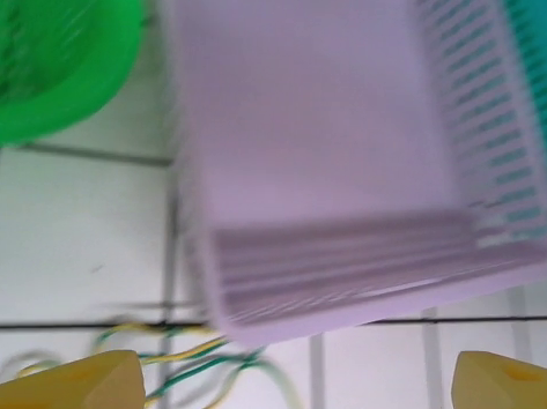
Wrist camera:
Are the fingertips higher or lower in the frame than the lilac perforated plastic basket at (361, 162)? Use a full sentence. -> In the frame, the fingertips appear lower than the lilac perforated plastic basket at (361, 162).
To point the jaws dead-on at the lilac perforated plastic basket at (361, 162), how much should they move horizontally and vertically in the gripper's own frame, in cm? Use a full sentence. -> It's 5.1 cm right and 5.5 cm down in the gripper's frame.
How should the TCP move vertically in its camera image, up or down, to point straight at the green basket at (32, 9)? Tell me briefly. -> That's a move up.
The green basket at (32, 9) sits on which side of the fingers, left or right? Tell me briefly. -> Left, judging by the image.
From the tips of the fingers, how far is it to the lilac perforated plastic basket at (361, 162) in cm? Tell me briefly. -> 27.3 cm from the fingertips.
